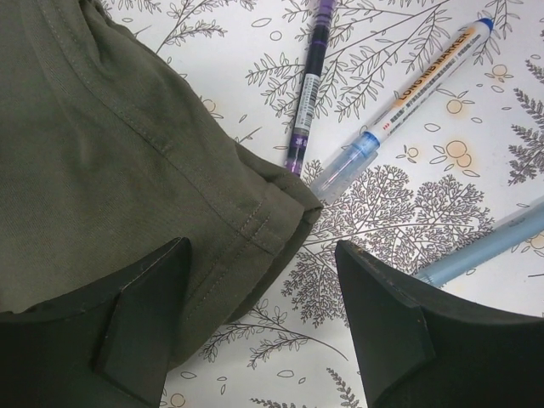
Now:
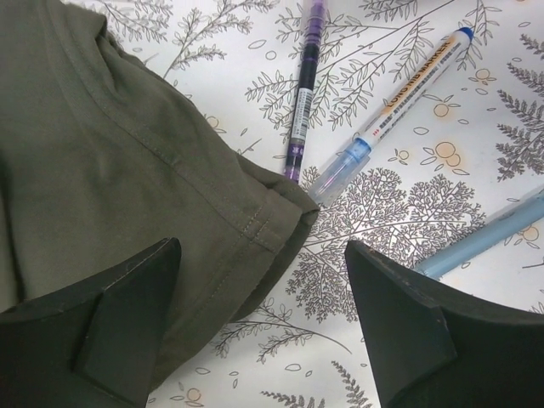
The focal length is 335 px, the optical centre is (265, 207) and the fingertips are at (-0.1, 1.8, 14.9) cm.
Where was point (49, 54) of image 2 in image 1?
[22, 15]
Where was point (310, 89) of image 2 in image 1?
[318, 75]
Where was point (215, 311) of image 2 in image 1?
[207, 313]
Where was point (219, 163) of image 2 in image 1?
[216, 152]
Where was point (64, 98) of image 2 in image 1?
[40, 68]
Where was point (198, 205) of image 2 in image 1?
[191, 198]
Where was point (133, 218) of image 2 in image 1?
[117, 208]
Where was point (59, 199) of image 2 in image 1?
[31, 183]
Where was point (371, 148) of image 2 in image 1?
[380, 143]
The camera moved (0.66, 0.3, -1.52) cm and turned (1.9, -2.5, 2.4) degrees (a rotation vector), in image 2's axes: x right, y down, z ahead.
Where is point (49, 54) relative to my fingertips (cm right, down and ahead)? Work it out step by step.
In image 1: (22, 15)
Lens distortion: small, but the parallax is too slight for a reliable depth
Estimated depth ≈ 16.2 cm
Right of the camera ≈ -10.6 cm
Down from the camera ≈ -7.5 cm
From the fingertips = (right, down, depth) - fingertips = (-10.6, -7.5, 16.2) - (-0.1, 1.8, 14.9) = (-10.5, -9.3, 1.3) cm
Between the fingers? no
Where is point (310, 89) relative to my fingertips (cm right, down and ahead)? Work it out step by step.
In image 1: (318, 75)
Lens distortion: small
Without the rotation = (318, 75) rotated by (-1.9, 2.5, -2.4) degrees = (327, 84)
Disparity in x = 327 - 310 = 17 px
Pixels from centre = 327 - 265 = 62 px
Depth = (focal length * move right - pixels from centre * move ahead) / disparity = (335 * 0.66 - 62 * (-1.52)) / 17 = (221.1 - (-94.24)) / 17 = 315.34 / 17 = 18.5 cm
Right of the camera = (x - centre x) * depth / focal length = (310 - 265) * 18.5 / 335 = 2.5 cm
Down from the camera = (y - centre y) * depth / focal length = (89 - 207) * 18.5 / 335 = -6.5 cm
From the fingertips = (right, down, depth) - fingertips = (2.5, -6.5, 18.5) - (-0.1, 1.8, 14.9) = (2.6, -8.3, 3.6) cm
Between the fingers? no
